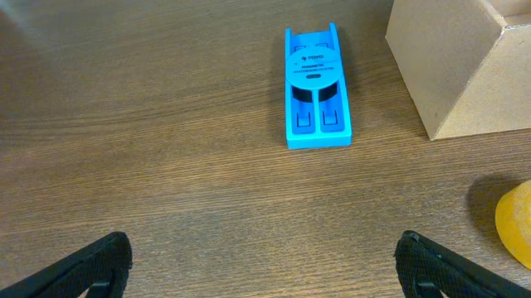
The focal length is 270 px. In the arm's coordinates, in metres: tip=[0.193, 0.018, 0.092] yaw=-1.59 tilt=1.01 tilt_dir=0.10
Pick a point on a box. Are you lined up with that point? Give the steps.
Box: at (460, 40)
Spot straight below the gripper: (291, 277)
Offset right in the image ≈ 0.117 m
Offset up in the image ≈ 0.124 m
Image right, in the arm's axes = (cos(yaw), sin(yaw)) = (cos(-1.59), sin(-1.59)) = (-0.019, -1.000)
Image up, in the arm's axes = (-sin(yaw), cos(yaw)) = (1.000, -0.019)
Move = offset right × image right + offset up × image up = 0.117 × (-0.019, -1.000) + 0.124 × (1.000, -0.019) = (0.122, -0.119) m
New position = tip + move = (0.193, 0.018) + (0.122, -0.119) = (0.315, -0.101) m
Distance to move = √(0.122² + (-0.119)²) = 0.170 m
Lined up (within 0.02 m)? 0.170 ≥ 0.02, so no
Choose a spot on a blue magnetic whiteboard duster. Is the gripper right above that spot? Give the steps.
Blue magnetic whiteboard duster: at (318, 112)
Spot straight below the gripper: (291, 277)
Offset right in the image ≈ 0.029 m
Offset up in the image ≈ 0.122 m
Image right, in the arm's axes = (cos(yaw), sin(yaw)) = (cos(-1.59), sin(-1.59)) = (-0.019, -1.000)
Image up, in the arm's axes = (-sin(yaw), cos(yaw)) = (1.000, -0.019)
Move = offset right × image right + offset up × image up = 0.029 × (-0.019, -1.000) + 0.122 × (1.000, -0.019) = (0.121, -0.031) m
New position = tip + move = (0.193, 0.018) + (0.121, -0.031) = (0.314, -0.013) m
Distance to move = √(0.121² + (-0.031)²) = 0.125 m
Lined up (within 0.02 m)? 0.125 ≥ 0.02, so no
